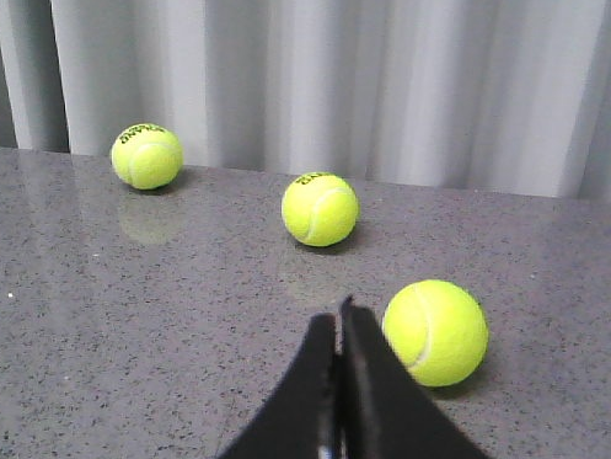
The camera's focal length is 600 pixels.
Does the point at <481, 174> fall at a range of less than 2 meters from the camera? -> Yes
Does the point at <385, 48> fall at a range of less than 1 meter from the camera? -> Yes
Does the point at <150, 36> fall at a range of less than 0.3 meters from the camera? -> No
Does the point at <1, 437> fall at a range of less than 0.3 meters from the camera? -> No
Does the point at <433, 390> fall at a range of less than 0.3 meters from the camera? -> No
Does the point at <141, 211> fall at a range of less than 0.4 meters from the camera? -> No
